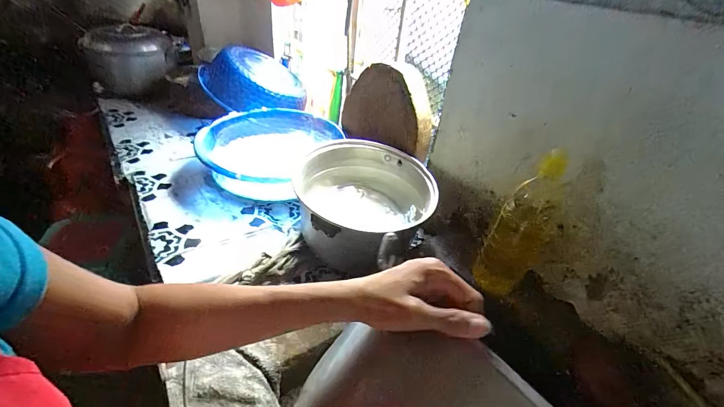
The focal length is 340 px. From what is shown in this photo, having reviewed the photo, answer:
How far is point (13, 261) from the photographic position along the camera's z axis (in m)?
0.203

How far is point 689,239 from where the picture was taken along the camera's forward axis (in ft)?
1.395

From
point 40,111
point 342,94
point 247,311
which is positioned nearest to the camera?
point 247,311

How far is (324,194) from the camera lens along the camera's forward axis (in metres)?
0.728

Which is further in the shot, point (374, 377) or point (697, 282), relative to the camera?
point (697, 282)

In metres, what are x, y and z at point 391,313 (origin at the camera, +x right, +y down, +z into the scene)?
(0.023, 0.088, 0.267)

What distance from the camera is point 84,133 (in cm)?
165.3

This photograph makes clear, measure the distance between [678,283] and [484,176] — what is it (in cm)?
30.6

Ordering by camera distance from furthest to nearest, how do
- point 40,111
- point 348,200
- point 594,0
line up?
point 40,111, point 348,200, point 594,0

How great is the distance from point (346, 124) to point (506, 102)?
47.9 cm

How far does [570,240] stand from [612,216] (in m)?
0.076

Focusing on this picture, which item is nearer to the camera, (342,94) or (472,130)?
(472,130)

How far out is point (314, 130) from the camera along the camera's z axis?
1.003 metres

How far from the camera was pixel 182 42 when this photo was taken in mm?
1790

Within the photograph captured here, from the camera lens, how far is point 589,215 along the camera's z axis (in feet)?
1.618

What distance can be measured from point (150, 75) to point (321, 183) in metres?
0.847

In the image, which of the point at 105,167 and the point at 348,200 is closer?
the point at 348,200

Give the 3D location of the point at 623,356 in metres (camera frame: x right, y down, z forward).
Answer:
(0.394, 0.231, 0.505)

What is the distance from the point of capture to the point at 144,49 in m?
1.135

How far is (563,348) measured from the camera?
566mm

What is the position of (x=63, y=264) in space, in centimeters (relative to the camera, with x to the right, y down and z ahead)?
(-23.0, 4.7, 25.9)

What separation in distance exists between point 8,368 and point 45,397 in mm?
31

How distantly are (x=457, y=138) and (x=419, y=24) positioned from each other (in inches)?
10.86
